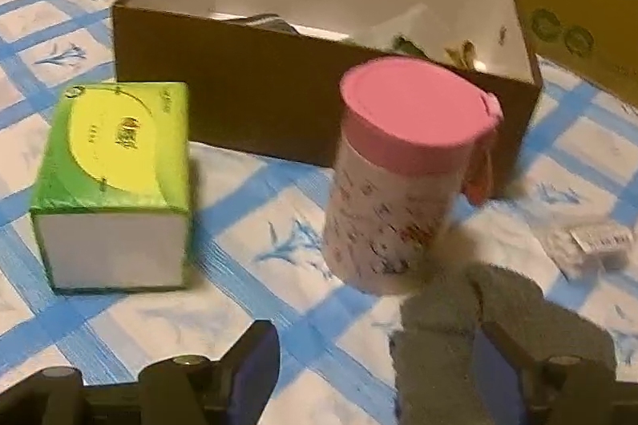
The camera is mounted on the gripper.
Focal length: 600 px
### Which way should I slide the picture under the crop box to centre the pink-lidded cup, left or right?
left

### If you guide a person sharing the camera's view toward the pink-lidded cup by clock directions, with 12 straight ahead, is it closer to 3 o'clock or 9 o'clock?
3 o'clock

